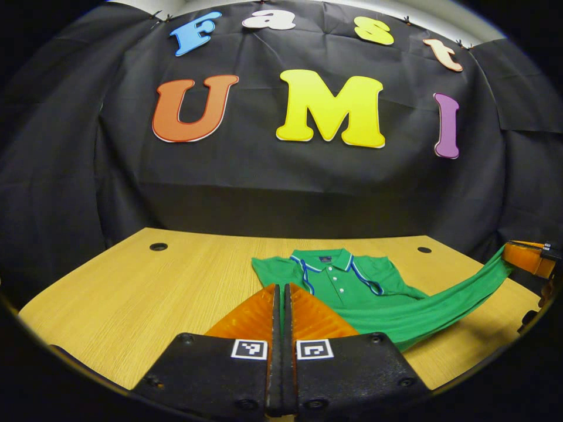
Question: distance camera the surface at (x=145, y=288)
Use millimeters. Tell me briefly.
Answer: About 283 mm from the camera.

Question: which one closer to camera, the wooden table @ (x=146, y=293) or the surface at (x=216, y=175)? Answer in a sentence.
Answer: The closer one is the wooden table @ (x=146, y=293).

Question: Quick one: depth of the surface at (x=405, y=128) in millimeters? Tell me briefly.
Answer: 537 mm.

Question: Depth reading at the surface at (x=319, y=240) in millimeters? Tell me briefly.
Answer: Approximately 580 mm.

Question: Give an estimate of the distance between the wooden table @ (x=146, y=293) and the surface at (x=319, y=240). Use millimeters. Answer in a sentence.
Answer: My estimate is 509 mm.

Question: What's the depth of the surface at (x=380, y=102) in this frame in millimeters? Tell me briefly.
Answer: Depth: 517 mm.

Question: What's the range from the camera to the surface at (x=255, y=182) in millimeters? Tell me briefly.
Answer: About 529 mm.

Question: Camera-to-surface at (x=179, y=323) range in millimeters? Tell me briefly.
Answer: Roughly 216 mm.

